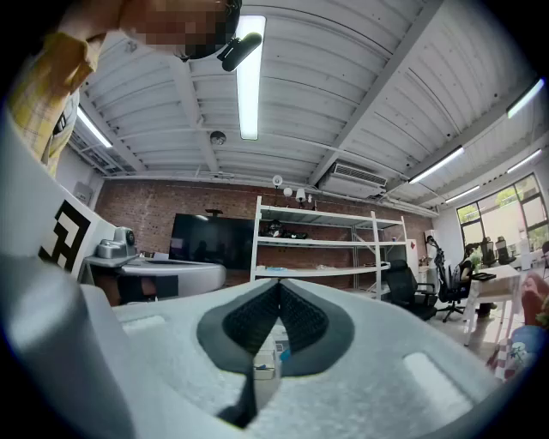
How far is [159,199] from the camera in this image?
2121 mm

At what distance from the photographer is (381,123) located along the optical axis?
4.214 feet

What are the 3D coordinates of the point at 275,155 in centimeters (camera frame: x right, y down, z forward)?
(-2.2, -107.8, 216.9)

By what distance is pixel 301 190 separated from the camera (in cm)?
197.1

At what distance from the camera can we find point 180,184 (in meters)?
2.276

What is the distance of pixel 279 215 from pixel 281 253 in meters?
0.686

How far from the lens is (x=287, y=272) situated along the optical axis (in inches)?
60.50

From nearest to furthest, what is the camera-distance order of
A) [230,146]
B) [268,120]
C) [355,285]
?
[268,120] < [230,146] < [355,285]

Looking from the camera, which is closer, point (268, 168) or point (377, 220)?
point (377, 220)

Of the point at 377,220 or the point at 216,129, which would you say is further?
the point at 377,220

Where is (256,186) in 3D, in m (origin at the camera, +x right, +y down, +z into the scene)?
(-0.395, -0.595, 2.505)

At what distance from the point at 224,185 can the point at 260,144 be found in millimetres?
1063

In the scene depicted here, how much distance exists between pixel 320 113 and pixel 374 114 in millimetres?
737

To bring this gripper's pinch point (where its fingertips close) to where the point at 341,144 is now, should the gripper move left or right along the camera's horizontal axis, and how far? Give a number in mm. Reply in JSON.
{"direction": "right", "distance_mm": 909}

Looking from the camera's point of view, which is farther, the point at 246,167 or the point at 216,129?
the point at 246,167

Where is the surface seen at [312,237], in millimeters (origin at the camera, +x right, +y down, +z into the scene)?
(673, 386, 2389)

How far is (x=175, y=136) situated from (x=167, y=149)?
46.9 centimetres

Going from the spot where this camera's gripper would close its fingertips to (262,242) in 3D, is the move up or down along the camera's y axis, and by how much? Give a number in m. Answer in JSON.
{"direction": "down", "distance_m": 0.378}

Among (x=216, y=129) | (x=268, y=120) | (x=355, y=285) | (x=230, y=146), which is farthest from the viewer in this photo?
(x=355, y=285)

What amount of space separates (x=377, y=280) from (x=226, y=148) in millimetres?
3373

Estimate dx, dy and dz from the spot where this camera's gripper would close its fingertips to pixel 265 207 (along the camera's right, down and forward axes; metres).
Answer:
(-0.145, -0.169, 1.603)

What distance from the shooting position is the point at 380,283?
167.4 centimetres

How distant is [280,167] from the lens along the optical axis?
2466 millimetres

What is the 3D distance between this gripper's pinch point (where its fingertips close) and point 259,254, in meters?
2.165

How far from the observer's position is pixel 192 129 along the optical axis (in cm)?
135.9

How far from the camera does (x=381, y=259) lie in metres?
2.424

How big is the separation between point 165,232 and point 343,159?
3.544 m
